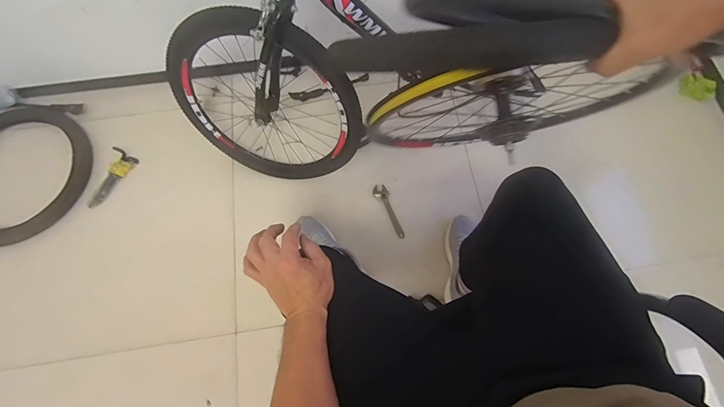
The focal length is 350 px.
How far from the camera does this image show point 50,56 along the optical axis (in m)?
1.22

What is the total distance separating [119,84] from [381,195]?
3.388 feet

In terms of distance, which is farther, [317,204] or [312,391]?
[317,204]

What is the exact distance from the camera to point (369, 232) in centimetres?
111.1

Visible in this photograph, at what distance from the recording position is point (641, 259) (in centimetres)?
124.2

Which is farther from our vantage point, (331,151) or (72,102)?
(72,102)

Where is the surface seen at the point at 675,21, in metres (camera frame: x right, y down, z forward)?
(0.249, -0.144, 0.264)

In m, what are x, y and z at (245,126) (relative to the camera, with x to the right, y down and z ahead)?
(-0.397, -0.265, 1.212)

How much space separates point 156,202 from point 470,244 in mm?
1137

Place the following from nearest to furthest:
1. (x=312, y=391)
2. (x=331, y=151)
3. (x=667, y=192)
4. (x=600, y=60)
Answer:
1. (x=600, y=60)
2. (x=312, y=391)
3. (x=331, y=151)
4. (x=667, y=192)

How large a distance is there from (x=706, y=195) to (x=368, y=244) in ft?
3.68

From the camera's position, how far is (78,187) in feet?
3.90

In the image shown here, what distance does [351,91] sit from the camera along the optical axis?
2.861 feet

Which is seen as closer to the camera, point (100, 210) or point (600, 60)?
point (600, 60)

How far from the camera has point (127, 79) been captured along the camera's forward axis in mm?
1299

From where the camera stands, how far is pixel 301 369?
40.5 centimetres

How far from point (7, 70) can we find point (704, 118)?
7.750 feet

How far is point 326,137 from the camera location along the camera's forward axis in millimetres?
1032

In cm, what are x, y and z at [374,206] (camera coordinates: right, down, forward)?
(4.3, 0.9, 113.5)

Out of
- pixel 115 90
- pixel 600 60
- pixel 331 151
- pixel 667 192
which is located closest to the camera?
pixel 600 60

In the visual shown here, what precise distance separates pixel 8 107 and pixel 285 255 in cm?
143.8

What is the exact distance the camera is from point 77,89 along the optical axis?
51.06 inches

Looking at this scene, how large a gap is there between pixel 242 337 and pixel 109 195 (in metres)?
0.68
